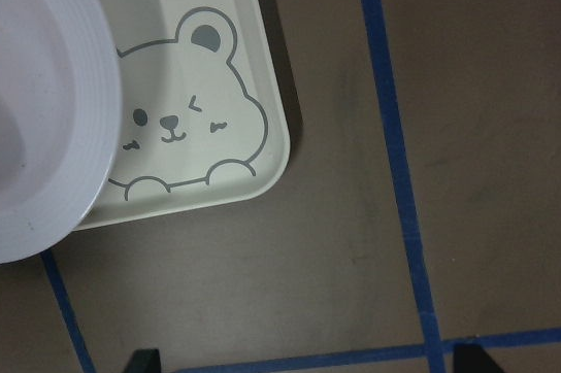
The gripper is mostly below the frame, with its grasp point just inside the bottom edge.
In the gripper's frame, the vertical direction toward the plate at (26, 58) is up.
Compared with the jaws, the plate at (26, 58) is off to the left.
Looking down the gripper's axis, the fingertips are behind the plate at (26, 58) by 142mm.
